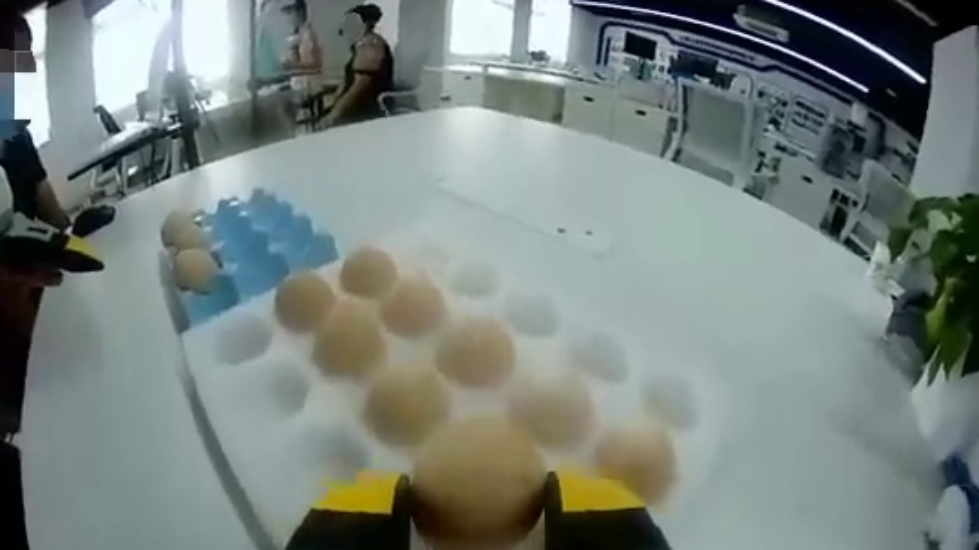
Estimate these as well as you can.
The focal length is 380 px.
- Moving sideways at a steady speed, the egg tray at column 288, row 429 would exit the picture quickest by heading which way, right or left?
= left
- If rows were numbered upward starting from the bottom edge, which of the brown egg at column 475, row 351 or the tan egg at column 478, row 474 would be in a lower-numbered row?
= the tan egg
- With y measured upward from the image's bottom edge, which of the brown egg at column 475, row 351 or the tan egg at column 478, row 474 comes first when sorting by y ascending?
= the tan egg
